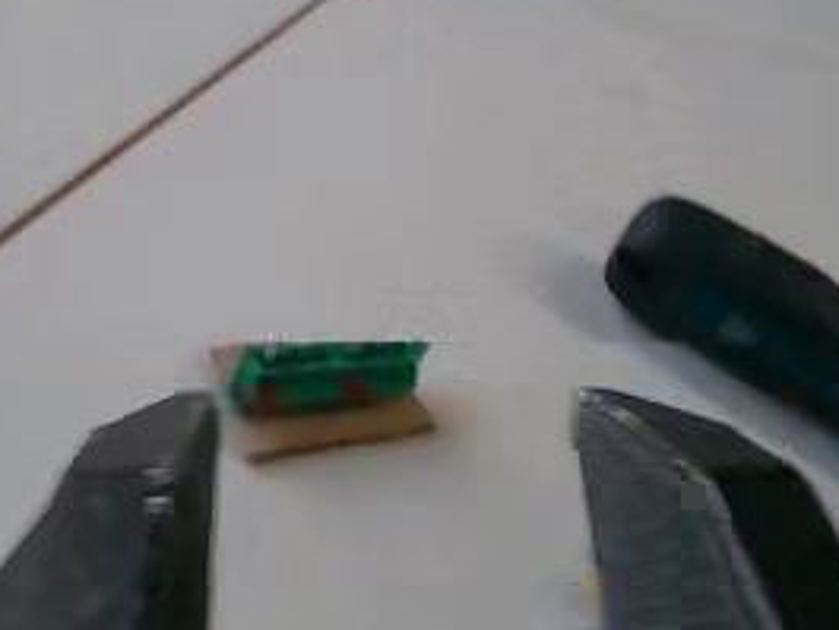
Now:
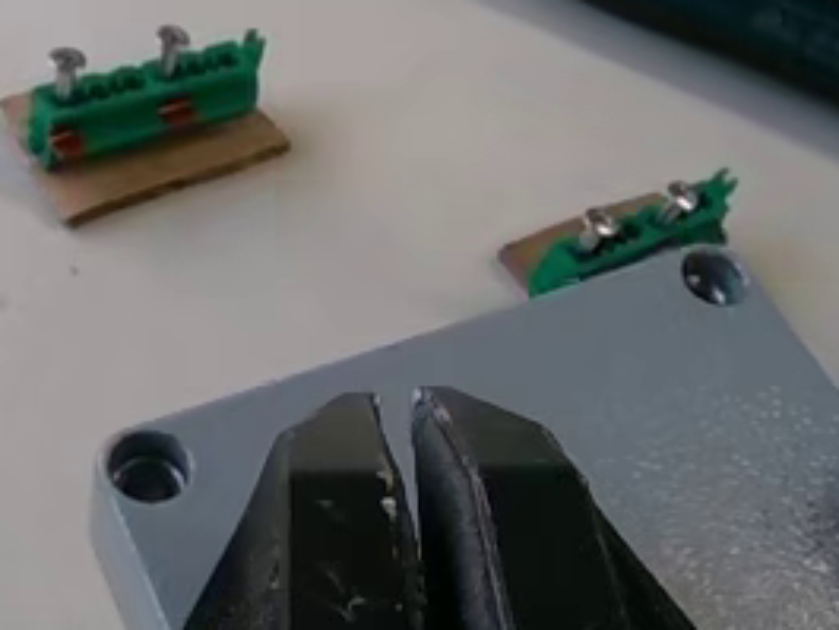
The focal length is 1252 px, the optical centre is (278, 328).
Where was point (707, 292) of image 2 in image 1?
hidden
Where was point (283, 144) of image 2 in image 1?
[429, 425]
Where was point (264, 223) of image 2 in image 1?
[407, 487]
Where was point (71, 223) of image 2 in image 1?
[252, 459]
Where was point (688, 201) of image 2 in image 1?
hidden
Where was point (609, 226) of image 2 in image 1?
hidden
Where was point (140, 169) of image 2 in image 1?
[316, 426]
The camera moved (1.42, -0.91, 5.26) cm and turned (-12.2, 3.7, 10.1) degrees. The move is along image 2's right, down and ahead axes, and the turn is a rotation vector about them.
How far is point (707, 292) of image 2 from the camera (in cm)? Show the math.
Match in image 1: hidden, so can't triangulate
Estimated depth: about 13.9 cm
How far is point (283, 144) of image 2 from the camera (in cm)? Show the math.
Match in image 1: (429, 425)
Lens distortion: small
With the camera's turn undone = (429, 425) rotated by (12.2, -3.7, -10.1) degrees = (340, 138)
Disparity in x = 340 - 283 = 57 px
Pixels from centre = 340 - 278 = 62 px
Depth = (focal length * move right - pixels from centre * move ahead) / disparity = (1252 * 1.42 - 62 * 5.26) / 57 = (1777.84 - 326.12) / 57 = 1451.72 / 57 = 25.5 cm
